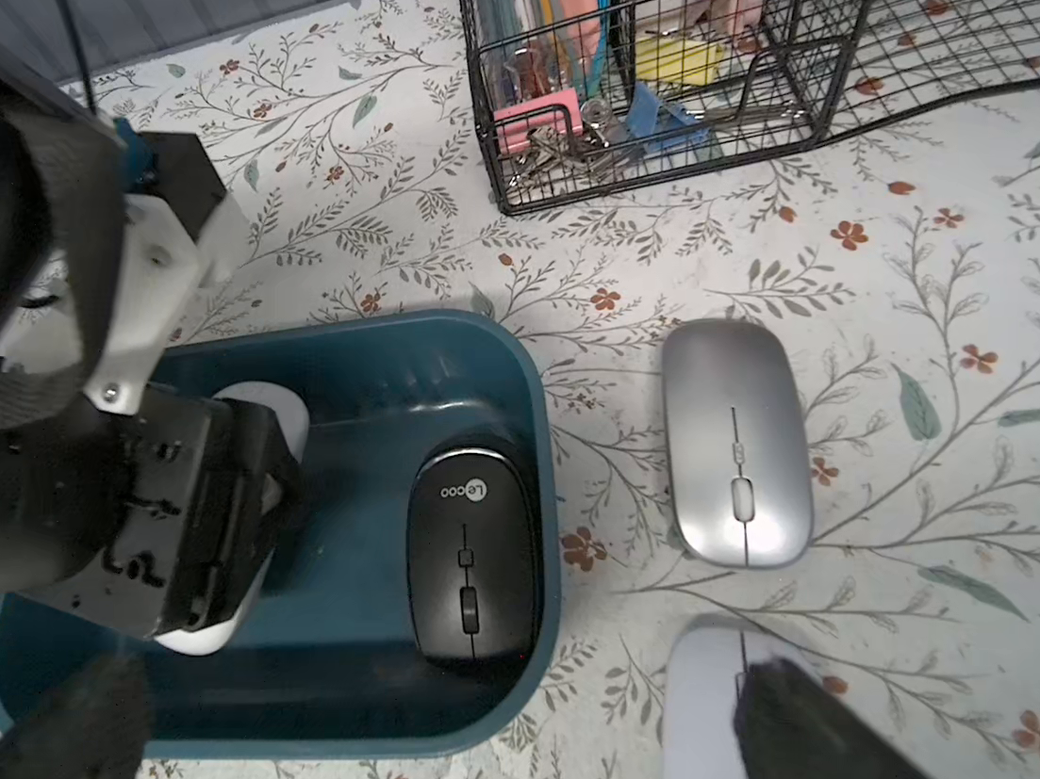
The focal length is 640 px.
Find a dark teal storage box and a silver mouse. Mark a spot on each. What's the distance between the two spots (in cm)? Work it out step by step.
Dark teal storage box: at (321, 684), depth ≈ 28.6 cm
Silver mouse: at (735, 432), depth ≈ 27.4 cm
Offset in the image plane ≈ 21.1 cm
Depth offset = 28.6 - 27.4 = 1.2 cm
Total distance = √(offset in the image plane² + depth offset²) = √(21.1² + 1.2²) = 21.1 cm
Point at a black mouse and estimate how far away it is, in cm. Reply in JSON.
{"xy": [471, 527], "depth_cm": 27.3}
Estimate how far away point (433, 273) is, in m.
0.388
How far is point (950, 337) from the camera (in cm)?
29.4
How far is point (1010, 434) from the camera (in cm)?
26.9
